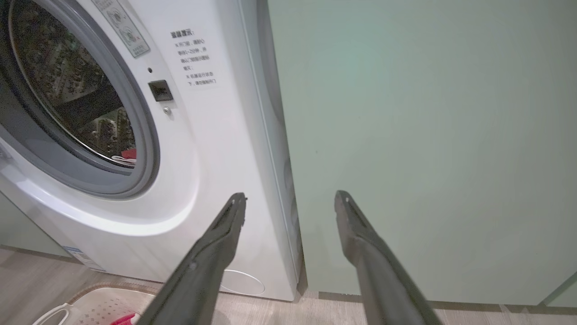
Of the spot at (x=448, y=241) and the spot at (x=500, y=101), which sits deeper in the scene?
When the spot at (x=448, y=241) and the spot at (x=500, y=101) are compared by camera distance, the farther is the spot at (x=448, y=241).
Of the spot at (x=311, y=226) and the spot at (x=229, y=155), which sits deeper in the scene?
When the spot at (x=311, y=226) and the spot at (x=229, y=155) are compared by camera distance, the farther is the spot at (x=311, y=226).
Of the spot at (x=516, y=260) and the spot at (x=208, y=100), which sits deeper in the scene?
When the spot at (x=516, y=260) and the spot at (x=208, y=100) are compared by camera distance, the farther is the spot at (x=516, y=260).
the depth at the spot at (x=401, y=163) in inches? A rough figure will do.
The distance from the camera to the spot at (x=401, y=163) is 9 in.
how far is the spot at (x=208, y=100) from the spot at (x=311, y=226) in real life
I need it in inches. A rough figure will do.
Taking depth into account, the spot at (x=311, y=226) and the spot at (x=208, y=100) are 8 in apart.
